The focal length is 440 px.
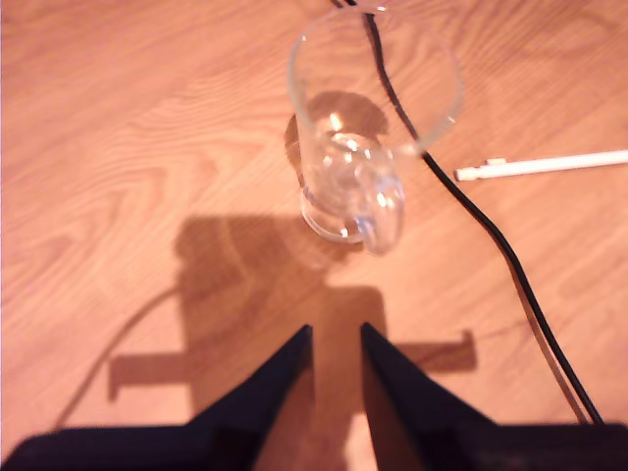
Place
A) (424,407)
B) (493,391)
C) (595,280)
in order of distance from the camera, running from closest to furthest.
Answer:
(424,407) → (493,391) → (595,280)

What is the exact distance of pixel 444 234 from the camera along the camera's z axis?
0.857ft

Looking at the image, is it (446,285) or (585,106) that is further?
(585,106)

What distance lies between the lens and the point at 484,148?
11.00 inches

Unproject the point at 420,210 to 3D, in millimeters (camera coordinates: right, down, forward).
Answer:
(57, -20, 265)

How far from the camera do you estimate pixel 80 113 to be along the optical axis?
0.905 feet

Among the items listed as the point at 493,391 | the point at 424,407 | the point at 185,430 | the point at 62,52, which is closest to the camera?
the point at 185,430

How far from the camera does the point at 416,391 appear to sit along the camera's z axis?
0.298 ft

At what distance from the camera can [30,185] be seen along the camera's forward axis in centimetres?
26.0

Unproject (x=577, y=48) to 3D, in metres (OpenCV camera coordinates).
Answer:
(0.173, -0.135, 0.307)

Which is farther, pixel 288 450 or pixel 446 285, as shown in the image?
pixel 446 285

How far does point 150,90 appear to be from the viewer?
0.283m

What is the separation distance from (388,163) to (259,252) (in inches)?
4.64

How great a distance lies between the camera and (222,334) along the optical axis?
0.239m

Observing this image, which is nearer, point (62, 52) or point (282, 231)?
point (282, 231)

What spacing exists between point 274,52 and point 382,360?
251 mm

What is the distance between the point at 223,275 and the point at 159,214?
0.053 m

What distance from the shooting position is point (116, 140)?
10.68 inches

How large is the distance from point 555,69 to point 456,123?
0.083 m

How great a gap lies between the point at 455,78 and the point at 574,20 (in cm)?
22.5

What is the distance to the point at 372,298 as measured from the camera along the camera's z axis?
0.248 metres

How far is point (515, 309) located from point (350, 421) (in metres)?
0.110

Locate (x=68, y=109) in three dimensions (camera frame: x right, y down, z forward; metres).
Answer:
(-0.159, -0.084, 0.276)
